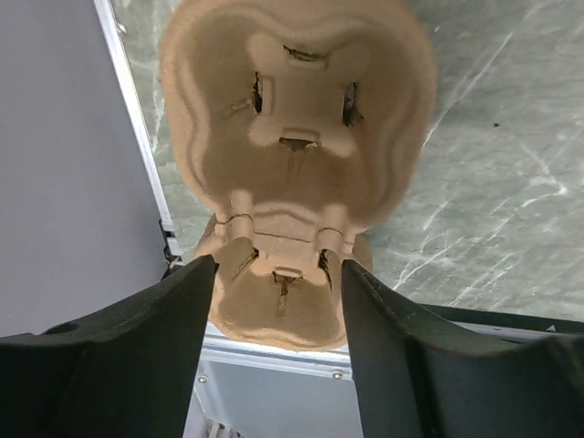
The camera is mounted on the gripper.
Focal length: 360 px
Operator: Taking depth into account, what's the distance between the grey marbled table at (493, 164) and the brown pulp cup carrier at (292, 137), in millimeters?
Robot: 121
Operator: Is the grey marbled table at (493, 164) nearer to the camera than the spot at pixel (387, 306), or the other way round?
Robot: spot at pixel (387, 306)
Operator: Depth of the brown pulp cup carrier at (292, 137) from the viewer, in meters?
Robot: 0.188
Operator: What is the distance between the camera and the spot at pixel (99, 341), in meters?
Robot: 0.062
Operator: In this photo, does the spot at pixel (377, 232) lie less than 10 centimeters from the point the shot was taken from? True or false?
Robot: False.
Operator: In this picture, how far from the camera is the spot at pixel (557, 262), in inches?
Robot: 9.7
